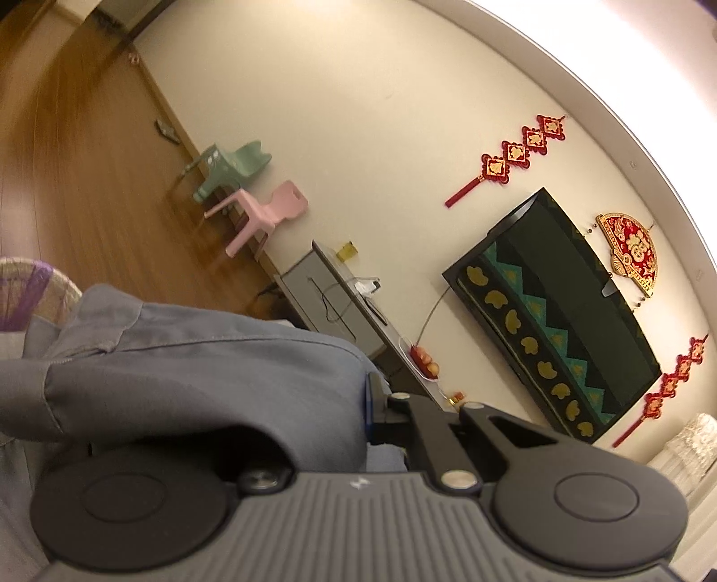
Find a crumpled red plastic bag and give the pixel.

not in the image

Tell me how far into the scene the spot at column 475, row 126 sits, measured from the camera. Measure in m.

1.86

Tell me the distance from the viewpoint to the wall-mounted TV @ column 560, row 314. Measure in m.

1.62

